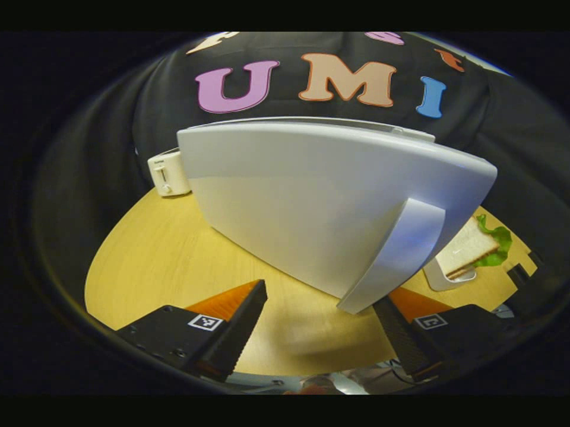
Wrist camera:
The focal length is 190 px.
### I need to know which is nearer the camera, the spot at (338, 318) or the spot at (281, 287).
the spot at (338, 318)

